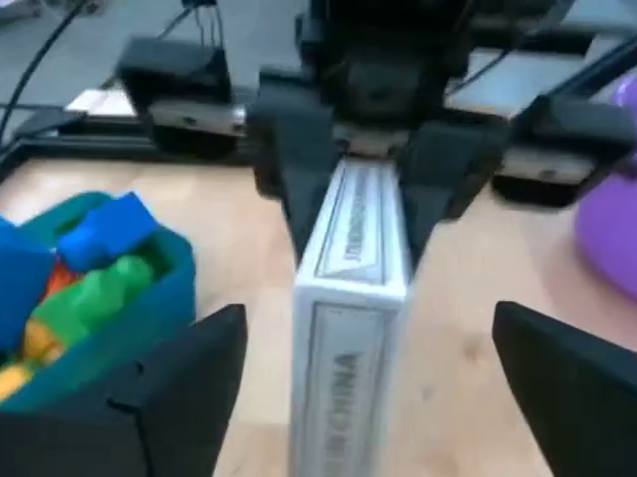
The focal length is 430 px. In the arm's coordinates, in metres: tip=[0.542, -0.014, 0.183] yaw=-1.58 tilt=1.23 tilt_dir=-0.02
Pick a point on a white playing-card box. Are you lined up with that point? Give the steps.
White playing-card box: at (348, 284)
Going straight down, the gripper lands at: (367, 316)
Offset right in the image: about -0.007 m
Offset up in the image: about -0.019 m, ignoring height (the point only appears above the landing spot because of the viewpoint)
Image right, in the arm's axes = (cos(yaw), sin(yaw)) = (cos(-1.58), sin(-1.58)) = (-0.009, -1.000)
Image up, in the arm's axes = (-sin(yaw), cos(yaw)) = (1.000, -0.009)
Move = offset right * image right + offset up * image up = -0.007 * (-0.009, -1.000) + (-0.019) * (1.000, -0.009) = (-0.019, 0.007) m
Goal = tip + move = (0.542, -0.014) + (-0.019, 0.007) = (0.523, -0.007) m
Distance to move = sqrt((-0.019)^2 + 0.007^2) = 0.02025 m
Lined up (within 0.02 m)? 0.02025 >= 0.02, so no
